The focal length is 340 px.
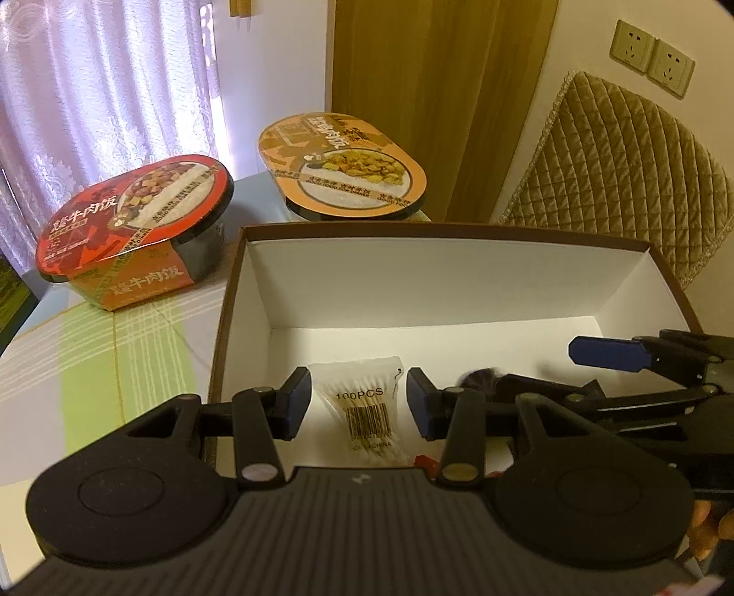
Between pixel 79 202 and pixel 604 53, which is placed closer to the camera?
pixel 79 202

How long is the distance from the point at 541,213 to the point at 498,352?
495mm

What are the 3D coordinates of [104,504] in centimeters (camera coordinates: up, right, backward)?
(-3.9, -4.7, -4.0)

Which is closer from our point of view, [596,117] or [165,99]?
[596,117]

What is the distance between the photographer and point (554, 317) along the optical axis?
30.3cm

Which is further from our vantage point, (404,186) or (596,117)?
(596,117)

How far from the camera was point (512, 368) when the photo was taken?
27.2cm

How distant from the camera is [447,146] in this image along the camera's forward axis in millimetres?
585

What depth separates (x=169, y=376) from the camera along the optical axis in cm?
24.8

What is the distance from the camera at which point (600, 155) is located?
1.579 feet

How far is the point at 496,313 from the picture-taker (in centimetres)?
28.9

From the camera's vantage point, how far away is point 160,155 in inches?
38.06

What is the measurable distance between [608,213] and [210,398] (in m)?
0.678

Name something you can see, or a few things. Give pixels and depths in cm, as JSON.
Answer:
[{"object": "brown cardboard box", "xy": [440, 256], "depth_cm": 22.4}, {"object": "red rice-meal bowl", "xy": [137, 220], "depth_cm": 23.2}]

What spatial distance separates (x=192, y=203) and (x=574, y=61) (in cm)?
72.4

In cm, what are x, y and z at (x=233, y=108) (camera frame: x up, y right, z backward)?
(55.7, -39.0, -88.5)

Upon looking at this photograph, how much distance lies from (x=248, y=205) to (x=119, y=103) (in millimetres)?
872

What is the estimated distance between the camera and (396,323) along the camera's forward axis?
0.288 metres
